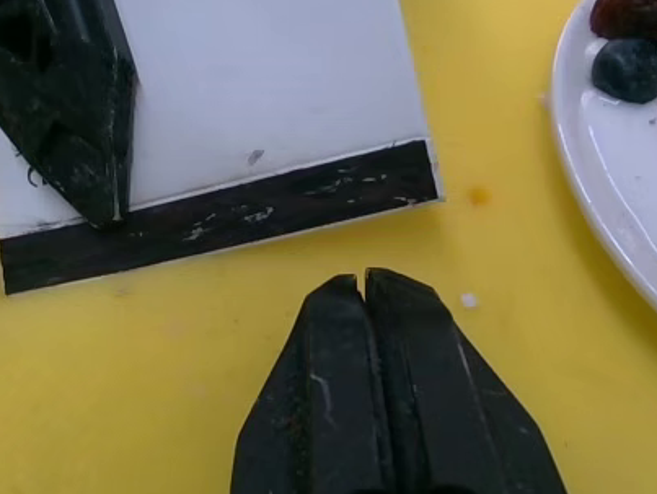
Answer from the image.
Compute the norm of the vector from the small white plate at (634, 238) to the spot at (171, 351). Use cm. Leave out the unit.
8.8
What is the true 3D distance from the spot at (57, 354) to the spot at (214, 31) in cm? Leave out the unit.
6.5
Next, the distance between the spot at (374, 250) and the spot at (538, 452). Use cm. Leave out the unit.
6.2
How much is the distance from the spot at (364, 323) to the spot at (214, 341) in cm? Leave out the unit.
4.2
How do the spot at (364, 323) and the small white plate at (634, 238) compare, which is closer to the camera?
spot at (364, 323)
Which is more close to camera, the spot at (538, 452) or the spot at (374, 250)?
spot at (538, 452)
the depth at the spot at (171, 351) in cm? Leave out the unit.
11.3
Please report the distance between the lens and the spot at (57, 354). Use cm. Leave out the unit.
11.1
